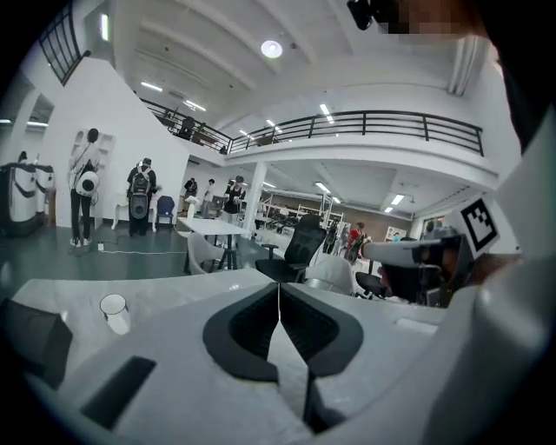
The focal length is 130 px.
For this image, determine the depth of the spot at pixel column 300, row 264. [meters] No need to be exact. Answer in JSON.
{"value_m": 1.2}
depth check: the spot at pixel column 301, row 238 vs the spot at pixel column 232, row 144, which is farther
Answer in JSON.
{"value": "spot at pixel column 232, row 144"}
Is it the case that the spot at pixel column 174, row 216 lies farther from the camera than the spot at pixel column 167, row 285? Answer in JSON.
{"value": true}
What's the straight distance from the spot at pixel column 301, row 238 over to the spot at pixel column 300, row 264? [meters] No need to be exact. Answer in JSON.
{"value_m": 0.5}
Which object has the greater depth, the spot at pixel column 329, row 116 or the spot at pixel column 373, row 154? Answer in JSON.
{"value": "spot at pixel column 329, row 116"}
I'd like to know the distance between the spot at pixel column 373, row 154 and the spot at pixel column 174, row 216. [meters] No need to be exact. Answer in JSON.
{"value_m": 4.8}
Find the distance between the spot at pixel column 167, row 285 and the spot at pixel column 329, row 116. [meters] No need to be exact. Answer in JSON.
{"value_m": 4.0}
